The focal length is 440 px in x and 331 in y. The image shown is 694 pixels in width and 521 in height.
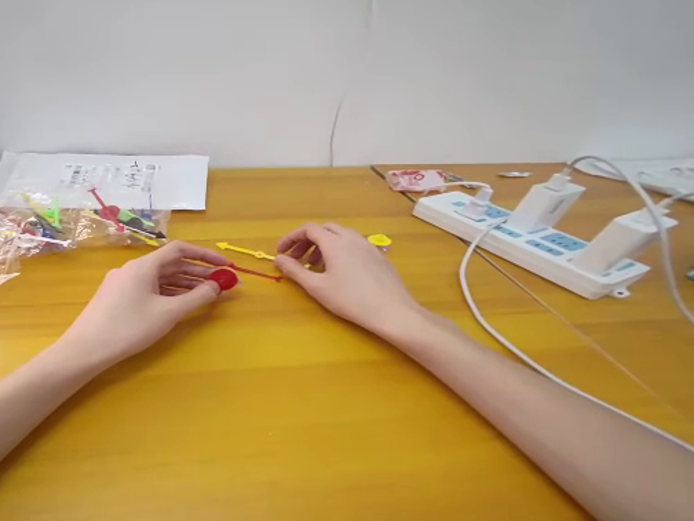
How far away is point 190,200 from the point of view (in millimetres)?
487

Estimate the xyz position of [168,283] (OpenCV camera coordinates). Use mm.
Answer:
(-145, 25, 336)

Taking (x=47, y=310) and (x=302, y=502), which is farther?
(x=47, y=310)

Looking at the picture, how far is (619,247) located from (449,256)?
0.402 feet

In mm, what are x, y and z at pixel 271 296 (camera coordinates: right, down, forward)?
(-65, 41, 377)

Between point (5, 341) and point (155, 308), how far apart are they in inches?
5.13

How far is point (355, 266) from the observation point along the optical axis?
1.149 feet

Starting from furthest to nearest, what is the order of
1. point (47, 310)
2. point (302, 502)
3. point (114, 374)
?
point (47, 310), point (114, 374), point (302, 502)

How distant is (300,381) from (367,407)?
4.6 cm

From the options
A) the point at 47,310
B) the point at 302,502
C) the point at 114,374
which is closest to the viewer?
the point at 302,502

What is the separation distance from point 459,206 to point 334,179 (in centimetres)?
18.7

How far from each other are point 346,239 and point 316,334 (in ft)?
0.344

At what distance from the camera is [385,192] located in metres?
0.629

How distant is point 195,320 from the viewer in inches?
13.00

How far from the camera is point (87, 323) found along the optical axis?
22.9cm

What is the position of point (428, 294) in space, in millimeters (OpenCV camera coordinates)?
(67, 40, 422)

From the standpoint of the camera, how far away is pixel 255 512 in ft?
0.664

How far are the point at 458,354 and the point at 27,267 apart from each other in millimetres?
361

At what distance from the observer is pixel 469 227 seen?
0.519 m

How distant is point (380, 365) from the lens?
32.6 cm

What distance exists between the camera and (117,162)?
0.518m
